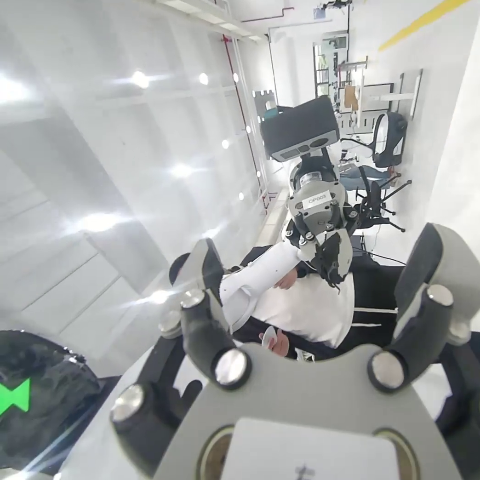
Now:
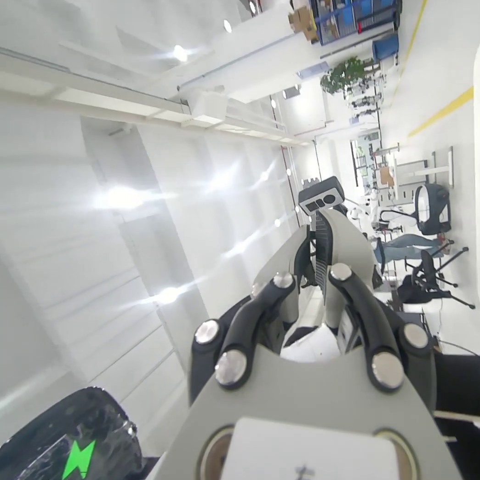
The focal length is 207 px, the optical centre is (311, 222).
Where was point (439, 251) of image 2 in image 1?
[387, 183]
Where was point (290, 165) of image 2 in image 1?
[237, 68]
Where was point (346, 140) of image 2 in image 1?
[308, 43]
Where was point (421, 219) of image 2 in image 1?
[377, 151]
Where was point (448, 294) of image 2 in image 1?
[387, 221]
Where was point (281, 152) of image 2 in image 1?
[223, 45]
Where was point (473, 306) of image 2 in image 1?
[404, 230]
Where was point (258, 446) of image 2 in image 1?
on the gripper
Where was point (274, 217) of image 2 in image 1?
[221, 137]
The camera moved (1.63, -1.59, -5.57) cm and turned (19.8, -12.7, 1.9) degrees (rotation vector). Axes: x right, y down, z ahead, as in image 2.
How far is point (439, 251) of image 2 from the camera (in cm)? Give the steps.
In image 1: (387, 183)
Lens distortion: small
Without the rotation = (387, 183) rotated by (-19.8, 12.7, -1.9) degrees = (444, 252)
Shift in x = 444 - 439 = 5 px, too small to triangulate
Depth by eye ≈ 265.0 cm
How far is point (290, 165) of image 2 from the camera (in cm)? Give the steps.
In image 1: (237, 68)
Lens distortion: small
Without the rotation = (237, 68) rotated by (-19.8, 12.7, -1.9) degrees = (290, 165)
Shift in x = 290 - 290 = 0 px, too small to triangulate
Depth by eye ≈ 759.4 cm
